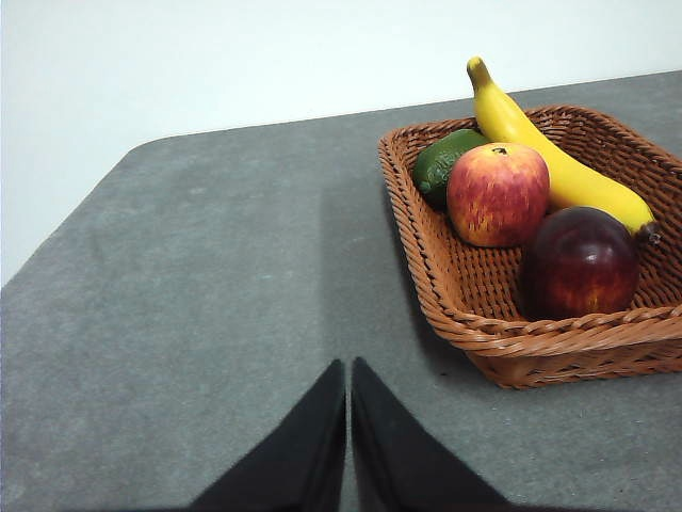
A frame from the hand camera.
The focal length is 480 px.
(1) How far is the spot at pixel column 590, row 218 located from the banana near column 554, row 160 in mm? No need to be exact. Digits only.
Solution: 124
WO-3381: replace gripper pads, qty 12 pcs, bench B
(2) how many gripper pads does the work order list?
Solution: The work order lists 12 pcs.
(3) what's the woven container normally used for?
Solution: It's normally used for holding or carrying things such as food.
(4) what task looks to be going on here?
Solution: The gripper seems to be picking fruit from a basket or placing fruit into it.
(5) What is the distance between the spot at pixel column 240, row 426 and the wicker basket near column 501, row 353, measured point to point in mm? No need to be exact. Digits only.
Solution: 141
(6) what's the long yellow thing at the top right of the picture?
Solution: It's a banana.
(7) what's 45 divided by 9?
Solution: 5
